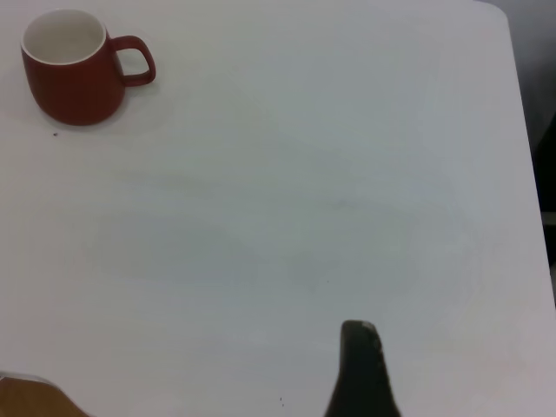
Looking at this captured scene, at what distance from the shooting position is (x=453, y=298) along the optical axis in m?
0.500

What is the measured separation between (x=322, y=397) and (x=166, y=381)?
13.2 cm

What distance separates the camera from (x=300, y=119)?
1.955 ft

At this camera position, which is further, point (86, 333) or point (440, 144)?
point (440, 144)

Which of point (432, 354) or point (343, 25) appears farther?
point (343, 25)

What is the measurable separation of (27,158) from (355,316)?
0.364 metres

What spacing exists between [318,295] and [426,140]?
22.9 cm

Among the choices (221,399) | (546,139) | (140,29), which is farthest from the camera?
(546,139)

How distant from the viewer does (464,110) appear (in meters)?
0.620

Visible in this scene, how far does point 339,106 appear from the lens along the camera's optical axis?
610mm

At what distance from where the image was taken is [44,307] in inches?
18.43

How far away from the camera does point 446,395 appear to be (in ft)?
1.492

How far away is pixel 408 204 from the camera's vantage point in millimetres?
549

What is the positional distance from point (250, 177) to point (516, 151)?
30.0 centimetres

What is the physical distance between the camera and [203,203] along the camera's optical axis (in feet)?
1.747

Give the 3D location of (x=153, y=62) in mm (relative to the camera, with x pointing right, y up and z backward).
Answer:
(-131, 164, -582)

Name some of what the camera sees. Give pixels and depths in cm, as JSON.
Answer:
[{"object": "red cup", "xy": [69, 78], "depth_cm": 50.2}]

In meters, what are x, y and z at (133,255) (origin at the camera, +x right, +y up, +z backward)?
(-0.132, -0.040, -0.499)
